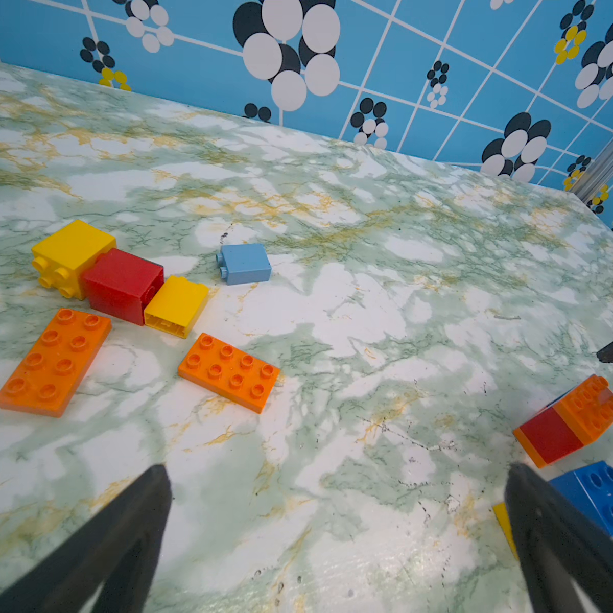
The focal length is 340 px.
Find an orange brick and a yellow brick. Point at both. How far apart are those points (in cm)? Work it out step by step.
Orange brick: at (44, 381), depth: about 20.3 cm
Yellow brick: at (173, 311), depth: about 25.5 cm
Gap across the image: about 6.4 cm
Depth gap = 25.5 - 20.3 = 5.2 cm
Straight-line distance = sqrt(gap across the image^2 + depth gap^2) = sqrt(6.4^2 + 5.2^2) = 8.2 cm
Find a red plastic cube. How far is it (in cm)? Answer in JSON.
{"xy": [122, 282], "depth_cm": 23.9}
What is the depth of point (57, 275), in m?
0.235
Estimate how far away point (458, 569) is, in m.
0.220
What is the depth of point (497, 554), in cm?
23.3
